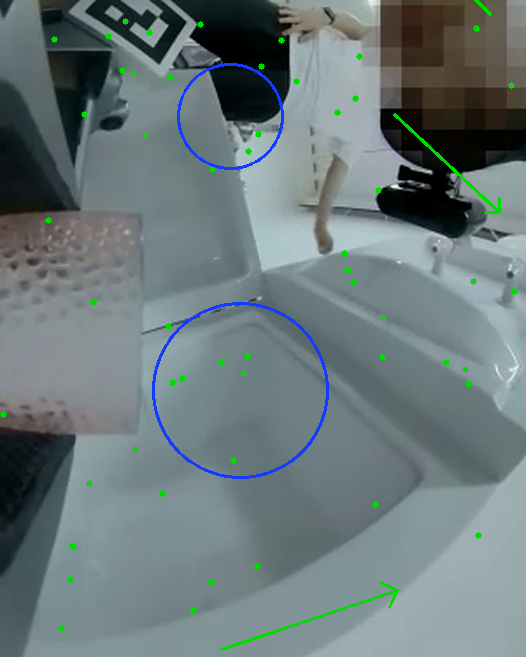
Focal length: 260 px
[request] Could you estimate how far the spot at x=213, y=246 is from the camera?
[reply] 311 mm
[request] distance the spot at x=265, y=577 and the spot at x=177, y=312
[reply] 286 mm
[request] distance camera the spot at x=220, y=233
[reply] 309 mm
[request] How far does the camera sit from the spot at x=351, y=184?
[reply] 2786 mm
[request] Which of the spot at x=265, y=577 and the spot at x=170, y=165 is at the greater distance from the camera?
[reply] the spot at x=170, y=165
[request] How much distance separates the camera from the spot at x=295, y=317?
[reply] 284 mm
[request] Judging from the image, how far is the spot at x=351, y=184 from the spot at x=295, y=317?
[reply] 3121 mm
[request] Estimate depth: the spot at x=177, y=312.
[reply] 281 mm
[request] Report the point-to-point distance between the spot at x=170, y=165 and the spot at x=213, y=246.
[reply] 112 mm
